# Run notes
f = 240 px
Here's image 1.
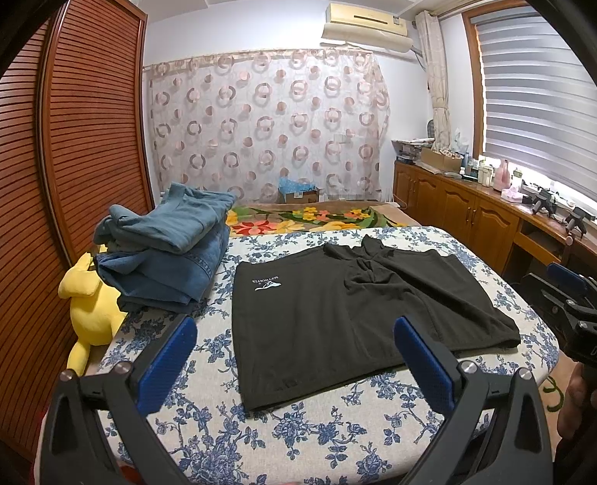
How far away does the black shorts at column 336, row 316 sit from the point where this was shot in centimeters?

Roughly 29.5 centimetres.

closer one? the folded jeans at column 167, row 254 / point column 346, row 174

The folded jeans at column 167, row 254 is the nearer one.

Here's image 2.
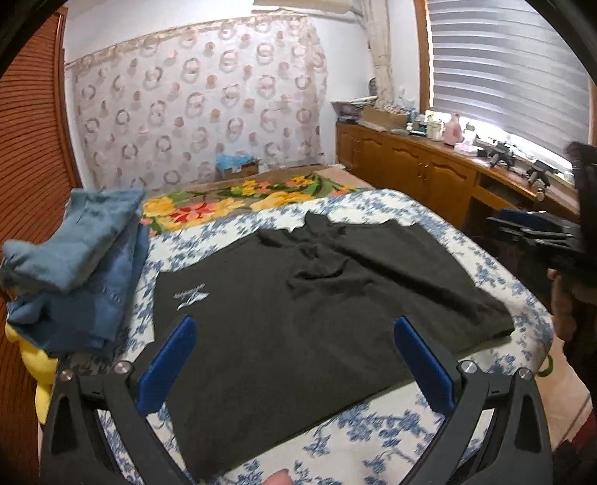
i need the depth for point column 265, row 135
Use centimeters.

Depth: 195.8 centimetres.

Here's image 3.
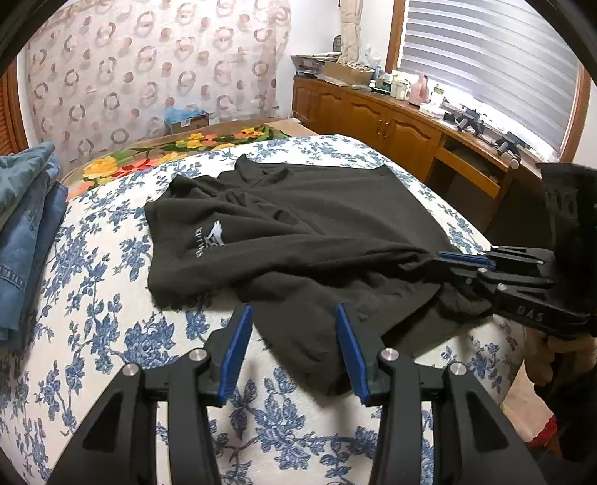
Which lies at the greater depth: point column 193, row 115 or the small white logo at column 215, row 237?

Point column 193, row 115 sits farther back.

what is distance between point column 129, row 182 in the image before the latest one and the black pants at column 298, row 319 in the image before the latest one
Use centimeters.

approx 215.8 centimetres

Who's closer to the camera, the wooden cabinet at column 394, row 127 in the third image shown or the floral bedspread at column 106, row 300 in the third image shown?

Pretty sure it's the floral bedspread.

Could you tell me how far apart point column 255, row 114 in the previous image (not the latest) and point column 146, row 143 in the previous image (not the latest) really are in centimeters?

Roughly 98.1 centimetres in a straight line.

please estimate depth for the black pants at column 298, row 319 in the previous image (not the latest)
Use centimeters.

That's 23.7 centimetres.

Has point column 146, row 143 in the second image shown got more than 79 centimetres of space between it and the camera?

yes

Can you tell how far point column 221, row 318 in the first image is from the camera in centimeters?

The depth is 30.3 centimetres.

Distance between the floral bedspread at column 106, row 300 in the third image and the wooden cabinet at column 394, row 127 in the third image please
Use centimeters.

Just about 149.3 centimetres.

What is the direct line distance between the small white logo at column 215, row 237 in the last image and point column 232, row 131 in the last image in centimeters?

121.4 centimetres

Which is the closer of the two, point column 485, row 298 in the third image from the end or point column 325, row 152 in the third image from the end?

The nearer one is point column 485, row 298 in the third image from the end.

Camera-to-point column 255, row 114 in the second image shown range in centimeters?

183.6 centimetres from the camera.

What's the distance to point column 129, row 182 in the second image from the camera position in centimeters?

The depth is 166.3 centimetres.

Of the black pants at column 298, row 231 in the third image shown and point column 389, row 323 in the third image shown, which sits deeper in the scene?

The black pants at column 298, row 231 in the third image shown is further.

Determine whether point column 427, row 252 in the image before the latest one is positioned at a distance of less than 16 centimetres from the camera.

no

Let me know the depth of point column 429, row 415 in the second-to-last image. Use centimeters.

Estimated at 14.1 centimetres.

